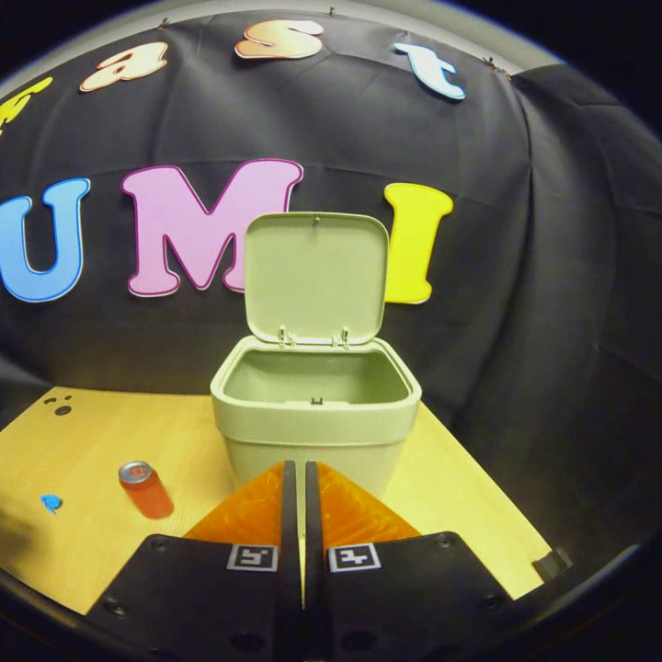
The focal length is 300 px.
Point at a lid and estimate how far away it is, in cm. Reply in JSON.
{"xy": [315, 254], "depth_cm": 36.5}
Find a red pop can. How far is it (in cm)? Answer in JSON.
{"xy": [139, 481], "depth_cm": 31.6}
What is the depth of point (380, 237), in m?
0.35
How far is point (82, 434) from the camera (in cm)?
53.4
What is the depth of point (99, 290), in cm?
53.3
